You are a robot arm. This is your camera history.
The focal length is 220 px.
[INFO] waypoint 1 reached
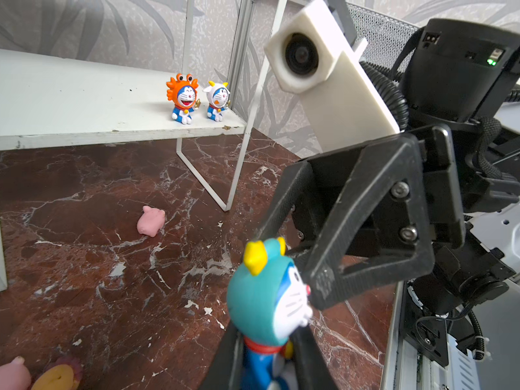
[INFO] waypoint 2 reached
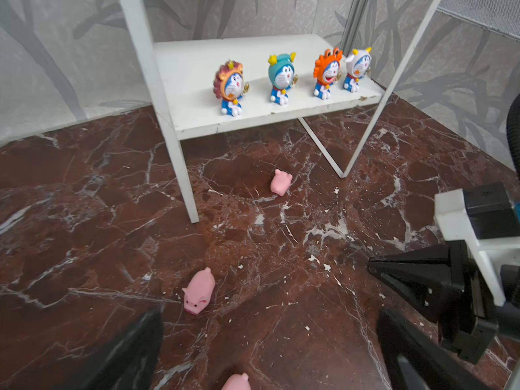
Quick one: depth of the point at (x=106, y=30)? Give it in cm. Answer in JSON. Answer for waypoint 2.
{"answer_cm": 42.6}
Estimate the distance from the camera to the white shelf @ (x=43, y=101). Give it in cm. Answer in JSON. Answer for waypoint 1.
{"answer_cm": 22.1}
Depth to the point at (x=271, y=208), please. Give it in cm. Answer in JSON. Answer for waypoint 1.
{"answer_cm": 12.3}
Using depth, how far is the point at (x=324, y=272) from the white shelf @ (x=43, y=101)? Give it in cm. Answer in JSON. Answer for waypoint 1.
{"answer_cm": 29.3}
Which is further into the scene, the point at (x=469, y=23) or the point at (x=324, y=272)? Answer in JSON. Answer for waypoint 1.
{"answer": "point at (x=469, y=23)"}
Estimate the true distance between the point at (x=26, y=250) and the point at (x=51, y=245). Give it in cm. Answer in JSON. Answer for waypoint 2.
{"answer_cm": 2.9}
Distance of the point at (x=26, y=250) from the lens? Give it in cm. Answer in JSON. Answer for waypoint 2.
{"answer_cm": 31.3}
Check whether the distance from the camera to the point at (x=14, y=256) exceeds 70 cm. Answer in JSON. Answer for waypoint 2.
{"answer": false}
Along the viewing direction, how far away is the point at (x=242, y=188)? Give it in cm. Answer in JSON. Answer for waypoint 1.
{"answer_cm": 49.1}
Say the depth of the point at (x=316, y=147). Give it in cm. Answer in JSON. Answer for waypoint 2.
{"answer_cm": 47.0}
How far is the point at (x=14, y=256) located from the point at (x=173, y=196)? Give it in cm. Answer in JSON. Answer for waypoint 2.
{"answer_cm": 20.9}
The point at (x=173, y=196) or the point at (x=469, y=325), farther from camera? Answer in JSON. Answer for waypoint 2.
{"answer": "point at (x=173, y=196)"}
